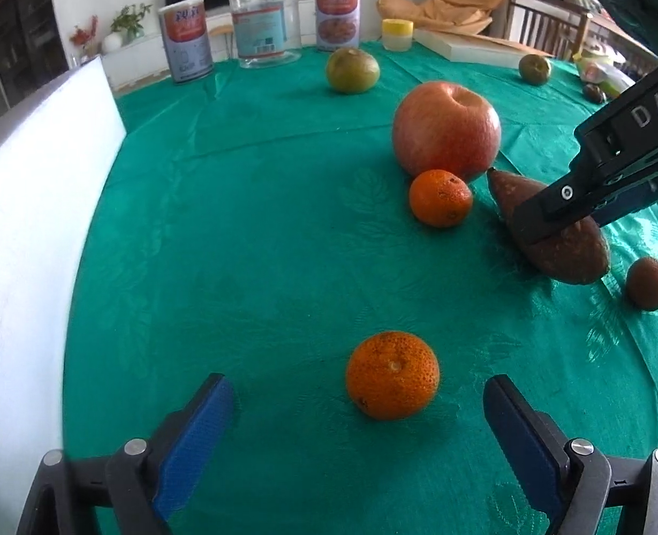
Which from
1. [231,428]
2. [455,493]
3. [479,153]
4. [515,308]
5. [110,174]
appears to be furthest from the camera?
[110,174]

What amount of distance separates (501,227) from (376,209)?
0.241 feet

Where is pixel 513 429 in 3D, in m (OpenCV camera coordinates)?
(0.054, 0.048, 0.079)

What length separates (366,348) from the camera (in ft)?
0.36

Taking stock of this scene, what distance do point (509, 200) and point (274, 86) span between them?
28.1 cm

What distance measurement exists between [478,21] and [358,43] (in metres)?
1.60

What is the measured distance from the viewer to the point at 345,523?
0.294 feet

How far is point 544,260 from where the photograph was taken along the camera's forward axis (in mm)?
132

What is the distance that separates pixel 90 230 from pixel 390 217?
211mm

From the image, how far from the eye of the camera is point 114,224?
19.6 centimetres

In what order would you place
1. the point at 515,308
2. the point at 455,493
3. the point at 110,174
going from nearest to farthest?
the point at 455,493
the point at 515,308
the point at 110,174

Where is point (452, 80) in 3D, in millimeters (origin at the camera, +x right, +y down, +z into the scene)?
(139, -224, 325)

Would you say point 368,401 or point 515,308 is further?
point 515,308

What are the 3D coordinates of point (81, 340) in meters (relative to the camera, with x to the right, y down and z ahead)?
(-0.137, 0.037, 0.141)

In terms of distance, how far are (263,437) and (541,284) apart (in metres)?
0.15

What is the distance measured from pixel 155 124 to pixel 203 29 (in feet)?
0.57

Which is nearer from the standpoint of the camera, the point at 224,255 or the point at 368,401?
the point at 368,401

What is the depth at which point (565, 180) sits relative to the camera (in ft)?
0.32

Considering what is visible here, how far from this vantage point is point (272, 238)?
0.17 m

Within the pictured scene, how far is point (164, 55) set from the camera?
200.5 centimetres

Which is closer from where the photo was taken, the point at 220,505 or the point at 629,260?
the point at 220,505

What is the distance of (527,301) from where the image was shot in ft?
0.46

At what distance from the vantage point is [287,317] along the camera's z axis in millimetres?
144
